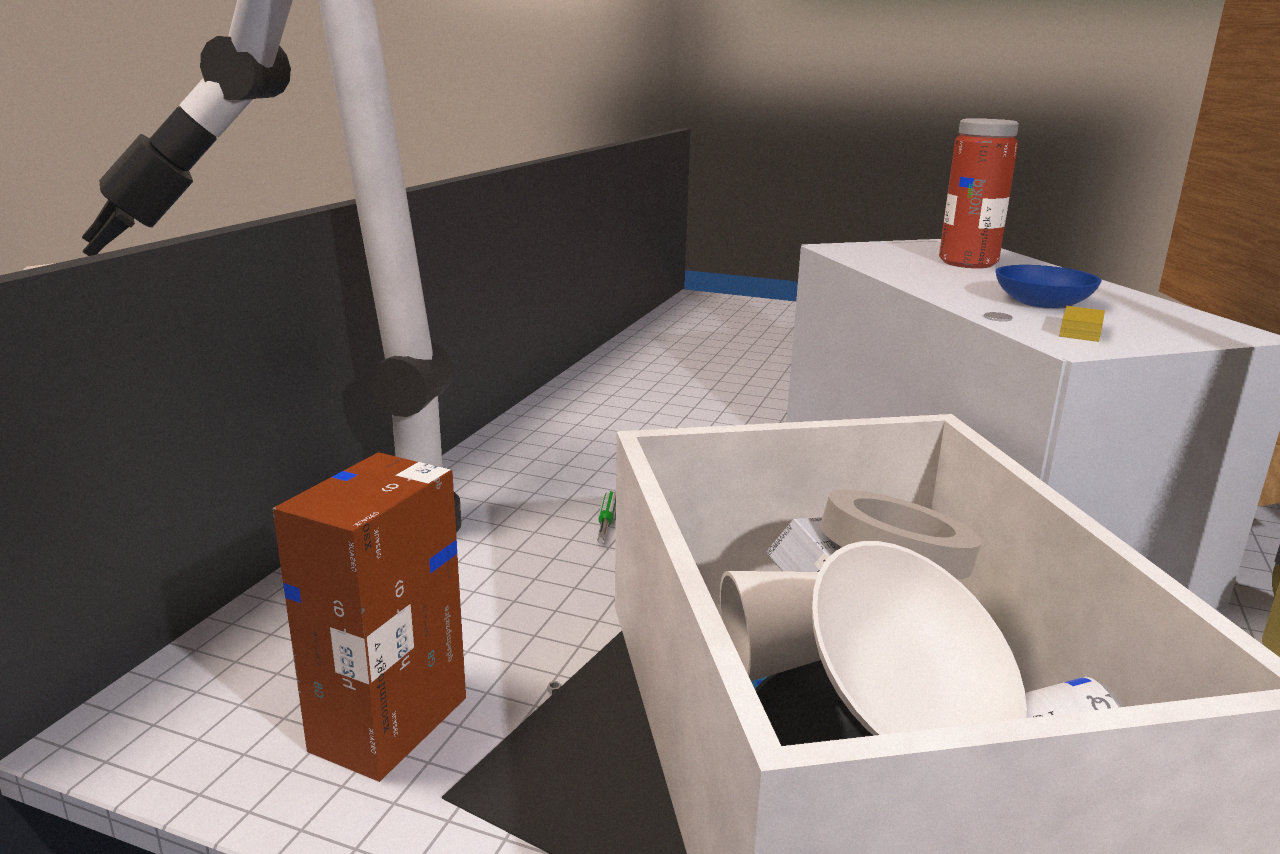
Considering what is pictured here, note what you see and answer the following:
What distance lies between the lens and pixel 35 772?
0.642 meters

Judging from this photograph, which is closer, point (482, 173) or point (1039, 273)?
point (1039, 273)

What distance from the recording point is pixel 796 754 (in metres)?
0.427

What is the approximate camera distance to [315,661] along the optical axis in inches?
24.61

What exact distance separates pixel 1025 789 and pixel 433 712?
40.8 centimetres

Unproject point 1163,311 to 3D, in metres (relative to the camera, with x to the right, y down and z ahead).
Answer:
(0.474, -0.105, 0.855)

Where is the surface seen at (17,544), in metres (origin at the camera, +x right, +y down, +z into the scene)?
(-0.422, 0.080, 0.639)

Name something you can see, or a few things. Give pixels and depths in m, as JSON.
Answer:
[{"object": "box", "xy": [373, 609], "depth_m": 0.598}]

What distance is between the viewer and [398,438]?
91.6 centimetres

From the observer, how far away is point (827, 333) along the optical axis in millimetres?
1064

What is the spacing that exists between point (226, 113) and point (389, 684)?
60.7 centimetres

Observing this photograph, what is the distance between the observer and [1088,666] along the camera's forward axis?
641 millimetres

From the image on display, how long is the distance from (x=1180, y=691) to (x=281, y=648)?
2.145 ft

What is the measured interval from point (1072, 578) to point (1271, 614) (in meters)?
0.285

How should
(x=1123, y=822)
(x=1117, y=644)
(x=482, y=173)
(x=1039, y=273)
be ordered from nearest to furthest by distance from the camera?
(x=1123, y=822)
(x=1117, y=644)
(x=1039, y=273)
(x=482, y=173)

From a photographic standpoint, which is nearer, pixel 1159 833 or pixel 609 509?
pixel 1159 833

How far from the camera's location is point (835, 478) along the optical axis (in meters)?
0.820

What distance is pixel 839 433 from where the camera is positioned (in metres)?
0.804
